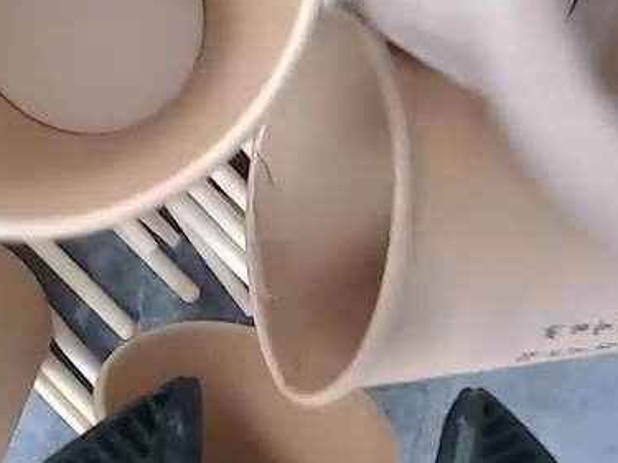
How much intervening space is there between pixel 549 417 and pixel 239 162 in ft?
0.396

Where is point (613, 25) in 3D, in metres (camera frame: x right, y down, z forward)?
(0.073, -0.049, 0.189)

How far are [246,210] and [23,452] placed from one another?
111 millimetres

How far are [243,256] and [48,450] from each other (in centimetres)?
9.4

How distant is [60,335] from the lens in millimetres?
208

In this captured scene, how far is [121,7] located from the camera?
174 mm

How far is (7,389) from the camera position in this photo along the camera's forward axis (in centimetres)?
16.2

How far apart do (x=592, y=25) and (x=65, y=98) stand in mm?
128

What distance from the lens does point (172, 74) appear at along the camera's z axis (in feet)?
0.586

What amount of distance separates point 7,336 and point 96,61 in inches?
2.70

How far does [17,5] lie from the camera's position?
0.172 meters

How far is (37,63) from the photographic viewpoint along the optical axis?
175 millimetres

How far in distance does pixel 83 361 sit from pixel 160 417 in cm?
10.1

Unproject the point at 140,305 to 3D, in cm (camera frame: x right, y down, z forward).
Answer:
(-4.8, 2.1, 20.9)

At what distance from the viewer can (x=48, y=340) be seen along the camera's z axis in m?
0.203

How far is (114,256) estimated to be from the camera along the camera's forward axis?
0.670 ft

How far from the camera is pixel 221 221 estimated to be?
0.630ft

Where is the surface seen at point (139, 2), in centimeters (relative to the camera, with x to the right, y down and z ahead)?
(-3.9, -5.3, 17.4)
